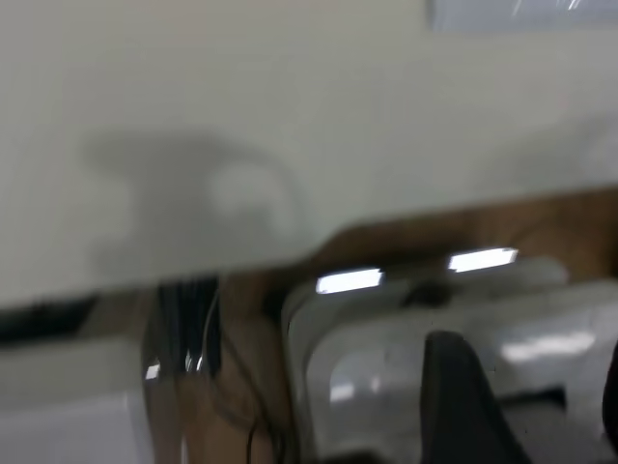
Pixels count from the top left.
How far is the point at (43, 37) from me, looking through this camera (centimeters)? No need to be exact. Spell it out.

forty-one centimetres

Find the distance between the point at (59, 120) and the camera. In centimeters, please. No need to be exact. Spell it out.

forty-two centimetres

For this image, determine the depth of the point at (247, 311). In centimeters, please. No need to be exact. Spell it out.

one hundred thirty-seven centimetres

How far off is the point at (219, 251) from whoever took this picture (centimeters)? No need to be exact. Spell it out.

forty-six centimetres

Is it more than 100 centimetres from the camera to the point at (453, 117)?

no

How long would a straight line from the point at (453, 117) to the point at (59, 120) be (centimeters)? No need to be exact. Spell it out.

thirty centimetres

